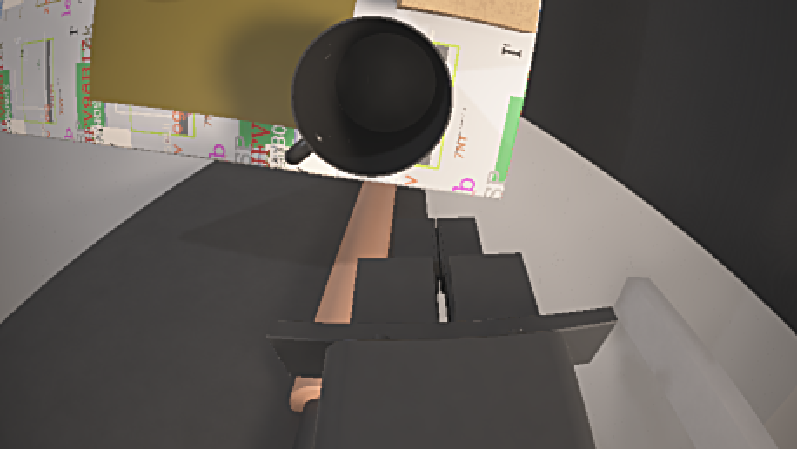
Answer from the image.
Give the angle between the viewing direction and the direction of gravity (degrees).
27 deg

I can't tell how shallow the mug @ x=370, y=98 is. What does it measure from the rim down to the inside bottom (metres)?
0.087 metres

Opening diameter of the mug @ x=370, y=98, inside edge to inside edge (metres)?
0.070 metres

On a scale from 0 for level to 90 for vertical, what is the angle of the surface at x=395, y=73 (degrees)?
0 deg

